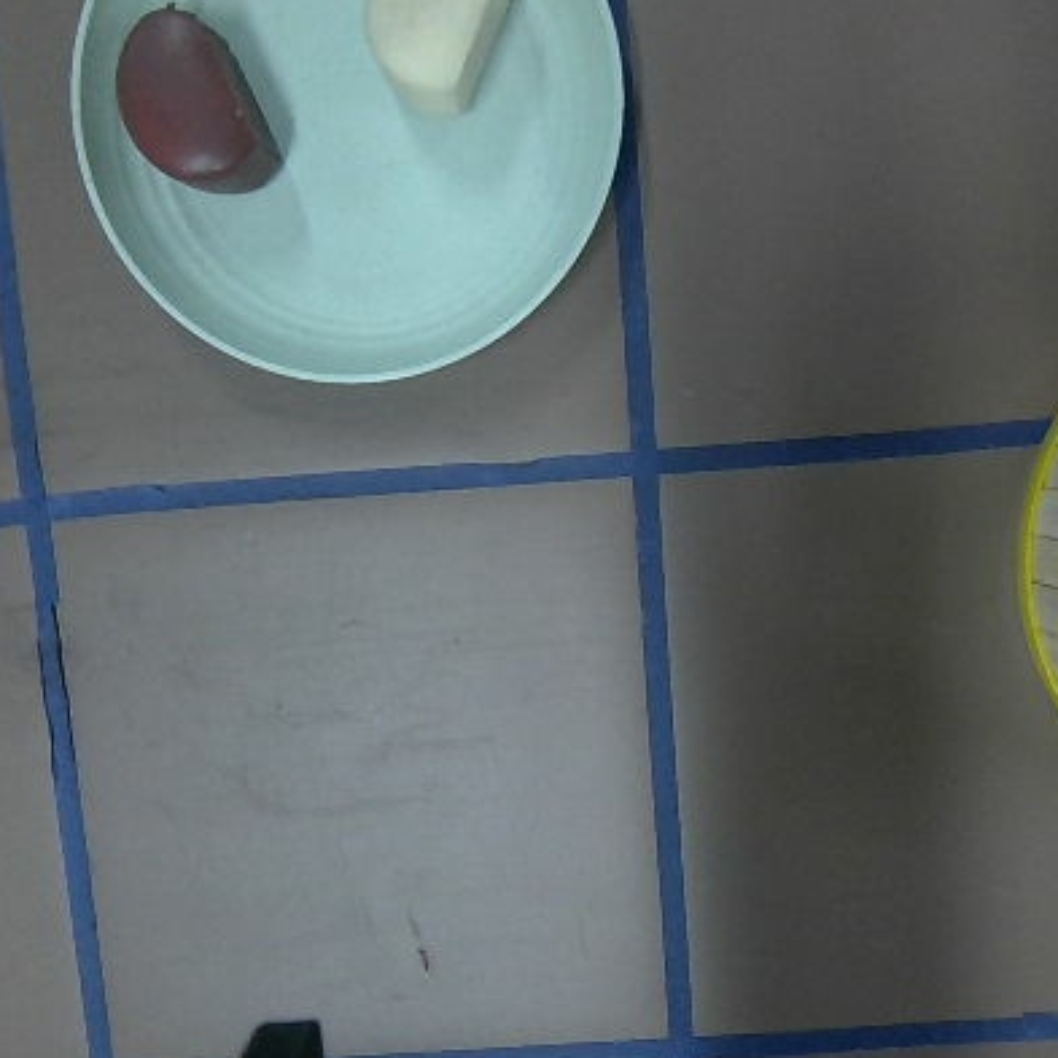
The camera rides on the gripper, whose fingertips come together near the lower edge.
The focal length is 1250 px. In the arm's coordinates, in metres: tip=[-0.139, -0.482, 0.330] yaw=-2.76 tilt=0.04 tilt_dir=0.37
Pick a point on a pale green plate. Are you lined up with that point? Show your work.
Pale green plate: at (405, 238)
Going straight down, the gripper lands at: (664, 655)
Offset right in the picture ~ -0.098 m
Offset up in the picture ~ 0.162 m
Picture right, in the arm's axes = (cos(yaw), sin(yaw)) = (cos(-2.76), sin(-2.76)) = (-0.928, -0.372)
Picture up, in the arm's axes = (-sin(yaw), cos(yaw)) = (0.372, -0.928)
Move = offset right * picture right + offset up * picture up = -0.098 * (-0.928, -0.372) + 0.162 * (0.372, -0.928) = (0.151, -0.114) m
Target = tip + move = (-0.139, -0.482) + (0.151, -0.114) = (0.012, -0.596) m
Length of the move = sqrt(0.151**2 + (-0.114)**2) = 0.189 m
Lined up (within 0.02 m)? 0.189 >= 0.02, so no
